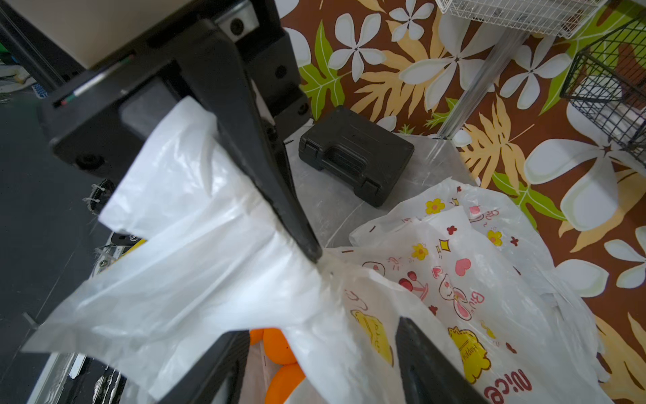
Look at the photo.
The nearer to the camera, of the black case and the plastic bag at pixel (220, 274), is the plastic bag.
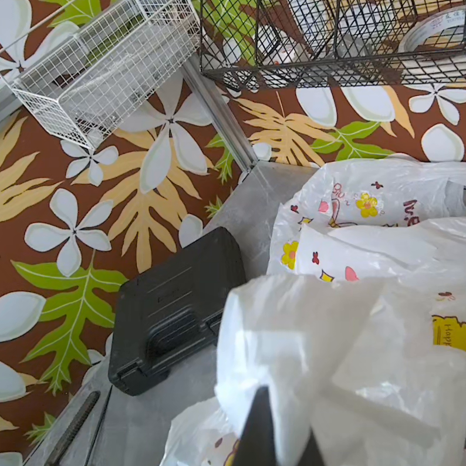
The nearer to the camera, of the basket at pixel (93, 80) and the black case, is the basket.
